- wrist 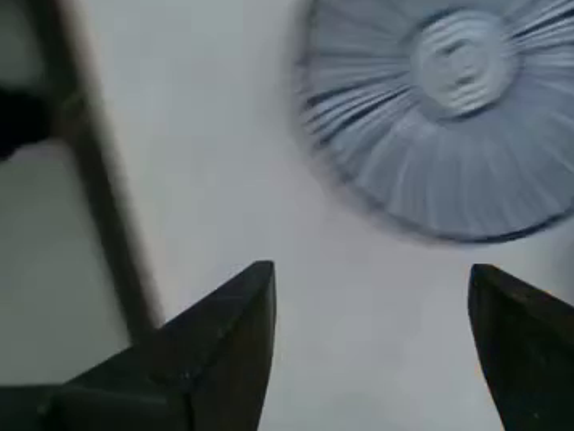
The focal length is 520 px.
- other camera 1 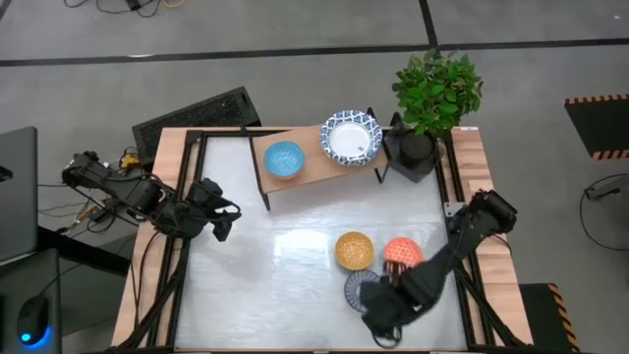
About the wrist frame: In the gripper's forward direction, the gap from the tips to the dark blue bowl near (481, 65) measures 14 centimetres.
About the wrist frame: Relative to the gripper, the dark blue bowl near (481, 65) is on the right.
